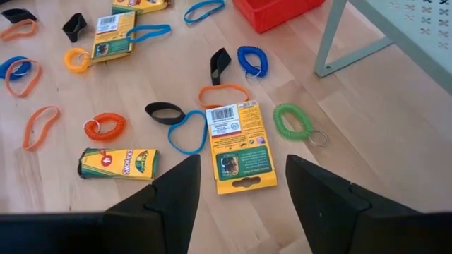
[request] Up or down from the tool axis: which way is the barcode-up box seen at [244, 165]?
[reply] down
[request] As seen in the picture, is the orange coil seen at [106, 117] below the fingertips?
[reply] nope
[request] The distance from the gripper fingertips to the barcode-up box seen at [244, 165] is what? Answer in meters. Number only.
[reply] 0.164
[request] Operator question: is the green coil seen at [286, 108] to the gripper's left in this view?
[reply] nope
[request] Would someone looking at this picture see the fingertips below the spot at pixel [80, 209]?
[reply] nope
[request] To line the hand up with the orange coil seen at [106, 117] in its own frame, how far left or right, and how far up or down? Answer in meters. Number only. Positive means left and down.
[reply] (0.184, 0.050)
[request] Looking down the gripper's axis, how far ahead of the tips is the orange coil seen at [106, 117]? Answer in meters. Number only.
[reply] 0.220
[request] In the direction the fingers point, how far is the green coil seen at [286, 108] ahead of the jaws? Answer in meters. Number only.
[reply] 0.197
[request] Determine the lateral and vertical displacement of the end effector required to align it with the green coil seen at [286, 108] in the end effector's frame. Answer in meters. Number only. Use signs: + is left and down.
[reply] (-0.070, 0.029)
